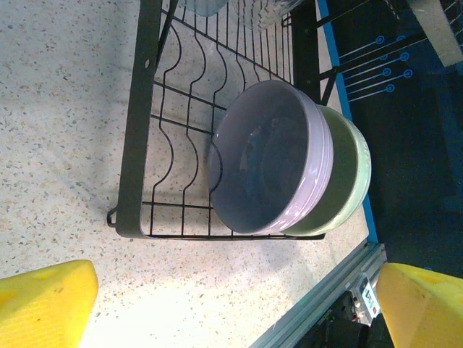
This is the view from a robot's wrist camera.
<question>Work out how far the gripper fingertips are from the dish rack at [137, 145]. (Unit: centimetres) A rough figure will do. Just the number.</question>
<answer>17</answer>
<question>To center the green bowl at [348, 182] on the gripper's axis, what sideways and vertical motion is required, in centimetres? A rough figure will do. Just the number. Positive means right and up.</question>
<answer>(+11, -6)</answer>
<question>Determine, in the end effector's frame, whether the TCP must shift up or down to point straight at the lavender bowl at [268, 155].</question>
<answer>down</answer>
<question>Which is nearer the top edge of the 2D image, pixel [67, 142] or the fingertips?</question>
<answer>pixel [67, 142]</answer>
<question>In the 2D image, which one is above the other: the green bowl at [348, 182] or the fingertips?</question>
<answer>the green bowl at [348, 182]</answer>
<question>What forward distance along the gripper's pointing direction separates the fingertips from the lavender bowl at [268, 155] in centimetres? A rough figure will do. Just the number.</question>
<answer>23</answer>
